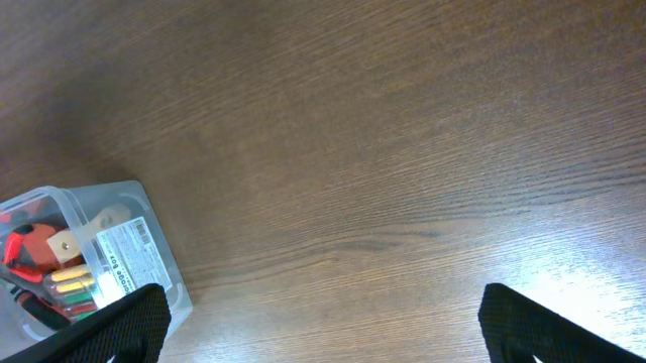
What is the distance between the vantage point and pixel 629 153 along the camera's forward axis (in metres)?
0.251

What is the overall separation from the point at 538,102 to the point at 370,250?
7.41 inches

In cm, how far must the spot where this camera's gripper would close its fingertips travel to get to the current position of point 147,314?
4.6

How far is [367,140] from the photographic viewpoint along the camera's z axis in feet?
0.969

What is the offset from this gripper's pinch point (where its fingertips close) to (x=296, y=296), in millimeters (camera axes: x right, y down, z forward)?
(-25, 87, 246)

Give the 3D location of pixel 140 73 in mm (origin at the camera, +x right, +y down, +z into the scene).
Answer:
(-186, -111, 338)

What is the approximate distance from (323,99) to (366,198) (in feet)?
0.325

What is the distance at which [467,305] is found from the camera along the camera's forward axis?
0.300 meters

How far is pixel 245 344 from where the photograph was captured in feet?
1.203

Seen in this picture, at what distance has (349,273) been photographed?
1.056 feet

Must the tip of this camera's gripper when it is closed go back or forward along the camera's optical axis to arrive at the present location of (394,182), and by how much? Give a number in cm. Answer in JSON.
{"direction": "forward", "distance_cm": 20.1}

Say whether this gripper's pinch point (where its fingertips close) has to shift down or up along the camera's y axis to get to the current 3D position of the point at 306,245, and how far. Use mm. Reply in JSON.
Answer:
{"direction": "down", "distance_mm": 30}

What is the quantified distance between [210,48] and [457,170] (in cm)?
25.6

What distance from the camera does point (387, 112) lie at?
0.287m

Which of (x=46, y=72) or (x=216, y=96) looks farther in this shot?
(x=46, y=72)

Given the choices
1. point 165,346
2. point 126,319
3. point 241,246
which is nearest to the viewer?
point 126,319

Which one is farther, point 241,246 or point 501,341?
point 241,246

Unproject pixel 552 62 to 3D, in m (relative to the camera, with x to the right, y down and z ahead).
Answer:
(0.180, -0.092, 0.252)

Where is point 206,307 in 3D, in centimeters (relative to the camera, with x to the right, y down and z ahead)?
(-12.9, 14.4, 37.0)

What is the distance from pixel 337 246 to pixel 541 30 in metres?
0.247

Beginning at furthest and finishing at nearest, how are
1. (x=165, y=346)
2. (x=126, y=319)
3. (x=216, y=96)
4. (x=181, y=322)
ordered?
(x=165, y=346)
(x=181, y=322)
(x=216, y=96)
(x=126, y=319)

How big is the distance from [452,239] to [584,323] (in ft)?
0.429

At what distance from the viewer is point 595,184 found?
259 mm

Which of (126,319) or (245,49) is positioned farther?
(245,49)

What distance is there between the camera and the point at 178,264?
36.8cm

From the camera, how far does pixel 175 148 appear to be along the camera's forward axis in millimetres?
344

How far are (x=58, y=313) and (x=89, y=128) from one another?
0.223 m
